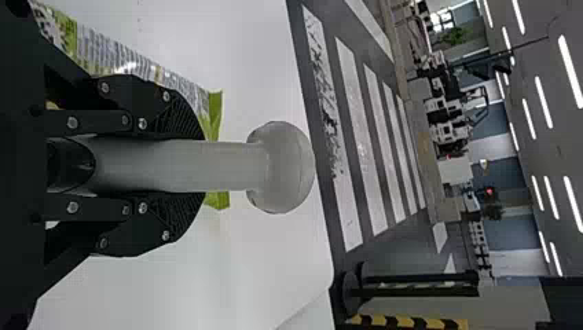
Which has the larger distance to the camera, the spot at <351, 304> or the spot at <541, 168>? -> The spot at <541, 168>
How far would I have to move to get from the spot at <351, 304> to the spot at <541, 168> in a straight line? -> 9.67 metres
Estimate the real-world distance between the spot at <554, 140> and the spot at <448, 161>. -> 2.25 metres
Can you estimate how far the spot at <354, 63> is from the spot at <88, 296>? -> 3.88 metres
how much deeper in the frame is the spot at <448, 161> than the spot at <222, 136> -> 7.47 metres
